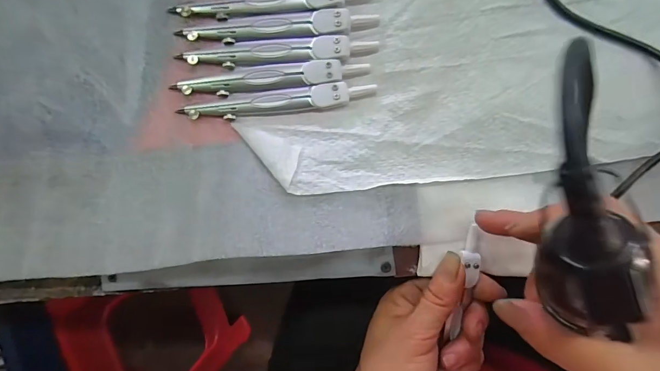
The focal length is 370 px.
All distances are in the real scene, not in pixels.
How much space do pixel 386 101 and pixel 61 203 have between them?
0.229 m

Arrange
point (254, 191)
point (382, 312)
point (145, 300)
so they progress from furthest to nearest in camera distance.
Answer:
point (145, 300)
point (382, 312)
point (254, 191)

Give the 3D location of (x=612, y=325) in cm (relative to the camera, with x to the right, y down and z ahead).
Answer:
(8.6, 4.3, 11.4)

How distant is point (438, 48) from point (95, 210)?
9.86 inches

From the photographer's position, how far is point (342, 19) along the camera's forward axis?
23.5 centimetres

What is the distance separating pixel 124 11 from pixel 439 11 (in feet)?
0.672

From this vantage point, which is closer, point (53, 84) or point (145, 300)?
point (53, 84)

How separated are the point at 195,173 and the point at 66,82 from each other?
11.0 centimetres

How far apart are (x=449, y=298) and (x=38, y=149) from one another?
11.40 inches

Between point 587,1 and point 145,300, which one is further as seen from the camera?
point 145,300

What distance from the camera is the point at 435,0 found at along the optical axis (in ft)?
0.773

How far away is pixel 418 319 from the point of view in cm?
23.1

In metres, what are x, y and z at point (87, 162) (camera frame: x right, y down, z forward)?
(-0.165, -0.015, 0.249)

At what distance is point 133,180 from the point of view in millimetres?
246

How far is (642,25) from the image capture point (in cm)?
24.1

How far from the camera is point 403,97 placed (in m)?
0.243

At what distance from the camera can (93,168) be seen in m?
0.249

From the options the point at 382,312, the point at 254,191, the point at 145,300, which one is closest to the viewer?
the point at 254,191

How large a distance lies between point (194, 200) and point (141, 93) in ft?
0.283

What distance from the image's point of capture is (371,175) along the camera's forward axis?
0.780 feet

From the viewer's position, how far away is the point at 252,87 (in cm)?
24.5

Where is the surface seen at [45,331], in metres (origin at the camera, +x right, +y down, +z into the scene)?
(-0.325, 0.166, 0.413)
